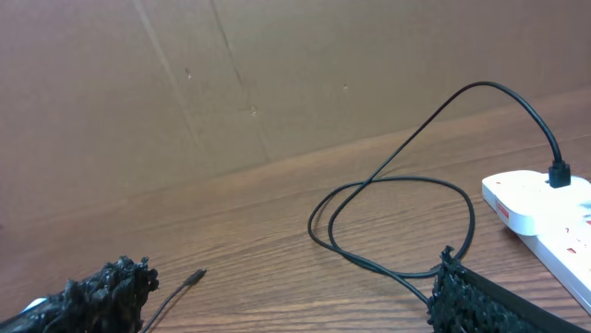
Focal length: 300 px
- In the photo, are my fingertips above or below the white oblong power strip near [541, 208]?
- Below
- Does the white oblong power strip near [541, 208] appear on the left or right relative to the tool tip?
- Right
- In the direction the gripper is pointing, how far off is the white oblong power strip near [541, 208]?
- 14.7 centimetres
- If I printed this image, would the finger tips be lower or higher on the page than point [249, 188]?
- Lower
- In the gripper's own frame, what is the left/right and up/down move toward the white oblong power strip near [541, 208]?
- 21.3 centimetres to the right; 6.9 centimetres down
